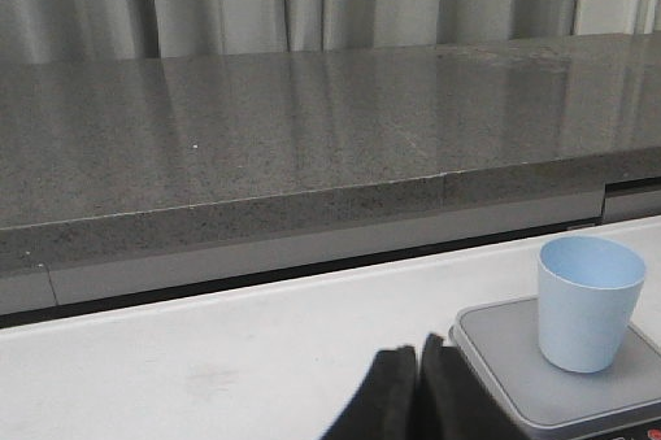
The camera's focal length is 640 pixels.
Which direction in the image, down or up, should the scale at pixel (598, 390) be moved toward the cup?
up
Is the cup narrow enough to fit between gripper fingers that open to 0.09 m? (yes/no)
yes
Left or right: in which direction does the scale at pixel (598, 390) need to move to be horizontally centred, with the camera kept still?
left
